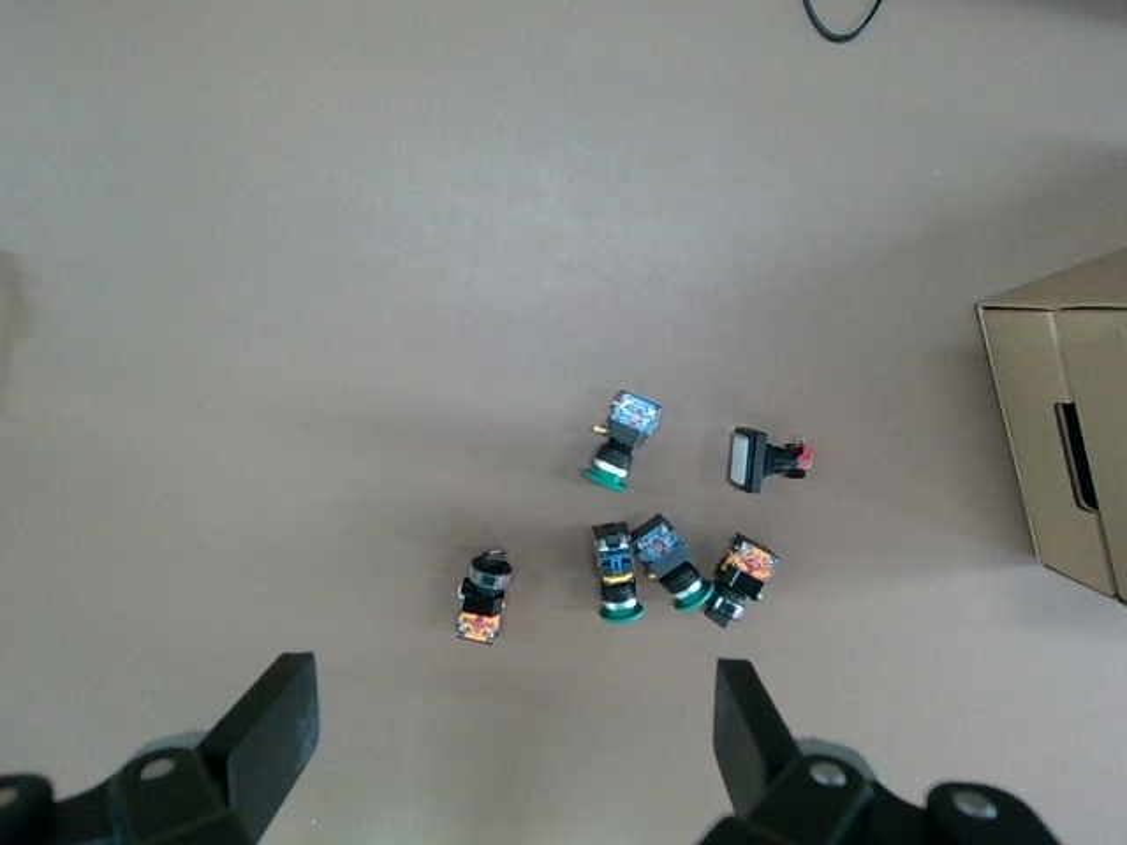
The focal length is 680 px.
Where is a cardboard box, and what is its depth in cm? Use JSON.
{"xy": [1053, 333], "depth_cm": 49.0}
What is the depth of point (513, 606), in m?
0.60
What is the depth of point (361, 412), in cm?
56.5
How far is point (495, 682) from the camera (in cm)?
60.9
